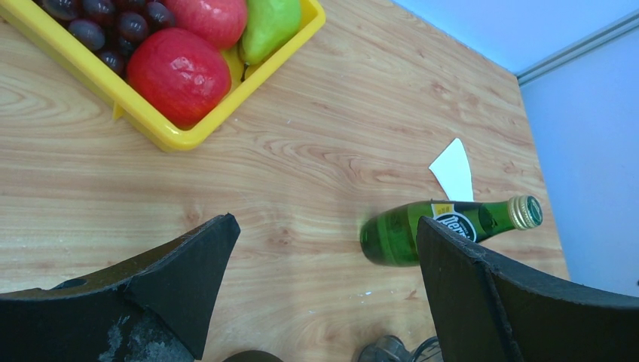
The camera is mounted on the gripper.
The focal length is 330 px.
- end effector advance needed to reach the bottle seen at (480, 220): 8 centimeters
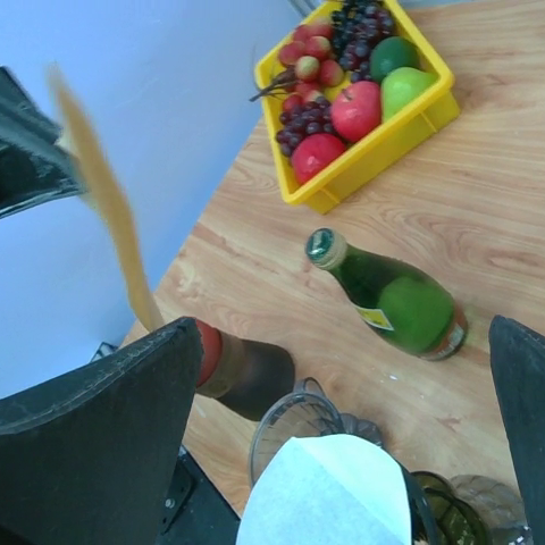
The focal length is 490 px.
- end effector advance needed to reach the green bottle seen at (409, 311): 14 centimeters
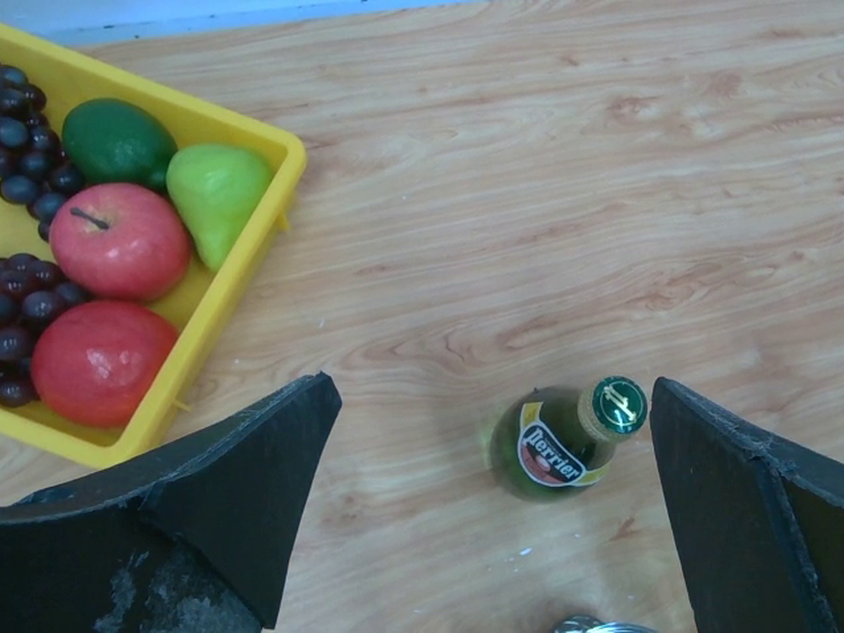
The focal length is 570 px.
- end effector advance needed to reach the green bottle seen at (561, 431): 5 centimeters
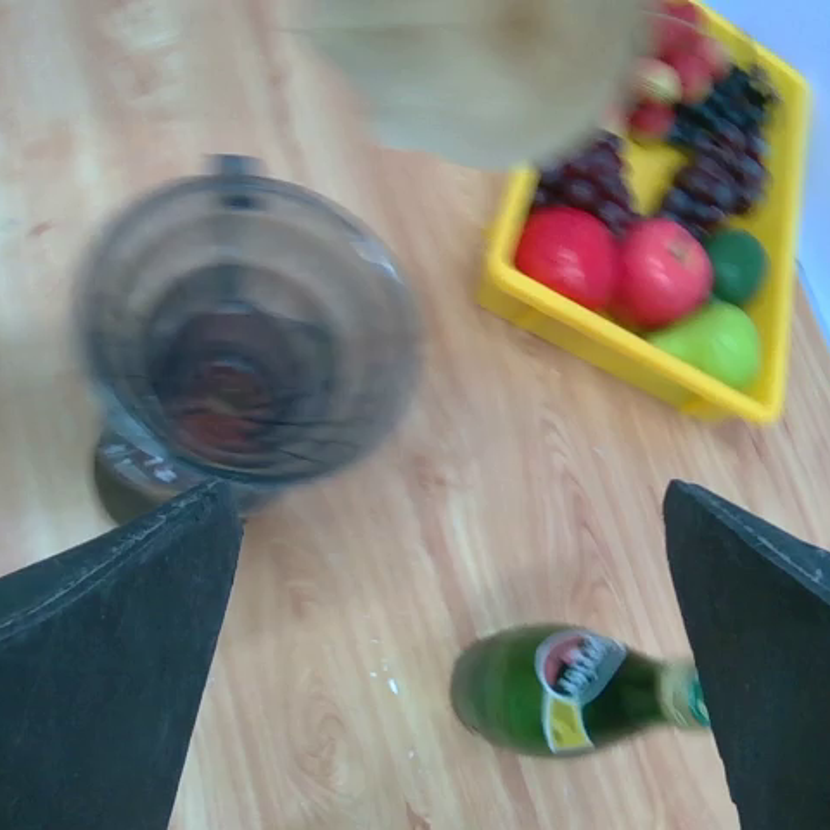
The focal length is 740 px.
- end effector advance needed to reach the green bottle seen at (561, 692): 4 centimeters
